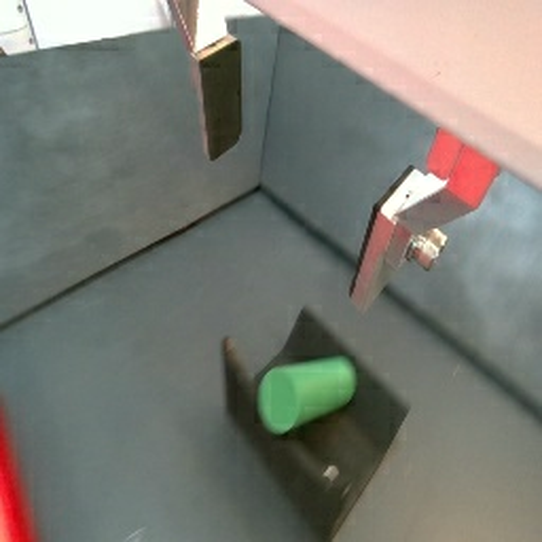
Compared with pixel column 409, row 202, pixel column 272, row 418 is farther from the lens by 133 mm.
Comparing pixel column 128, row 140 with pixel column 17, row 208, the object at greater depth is pixel column 128, row 140.
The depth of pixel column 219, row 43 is 139 mm.
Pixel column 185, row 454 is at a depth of 283 mm.
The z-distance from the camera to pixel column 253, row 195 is 528 mm.
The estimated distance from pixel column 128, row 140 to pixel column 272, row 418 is 337 mm.
